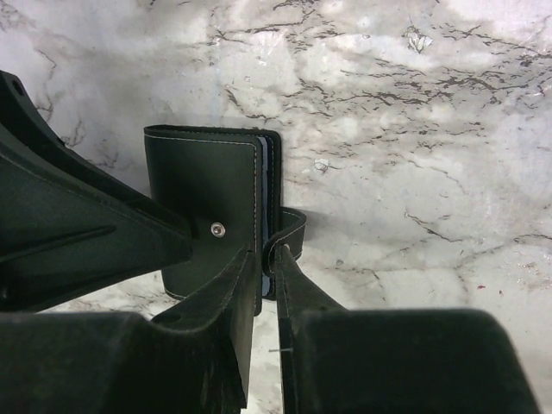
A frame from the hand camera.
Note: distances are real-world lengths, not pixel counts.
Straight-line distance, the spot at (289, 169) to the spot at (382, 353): 155 millimetres.
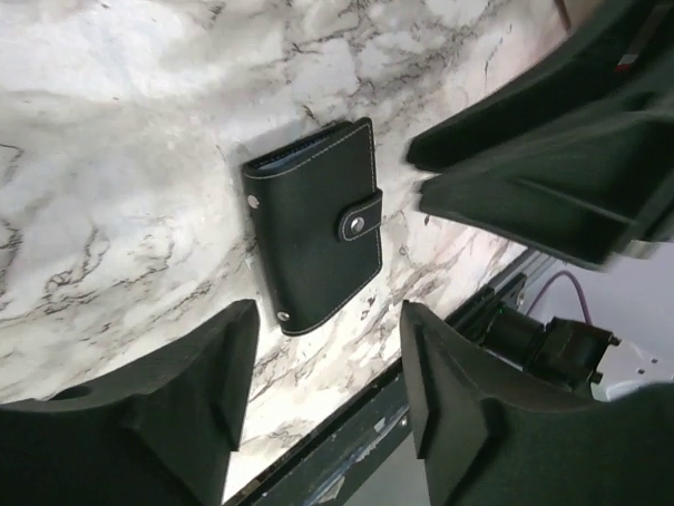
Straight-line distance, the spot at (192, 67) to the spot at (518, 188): 133 millimetres.
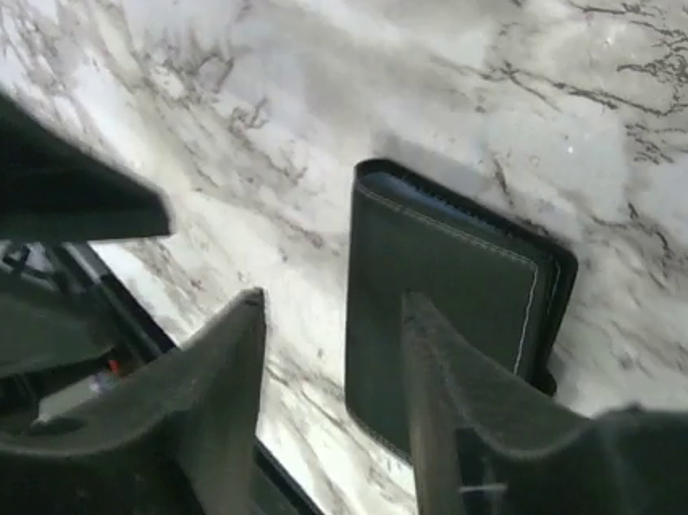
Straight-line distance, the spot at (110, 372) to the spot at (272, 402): 231 millimetres.
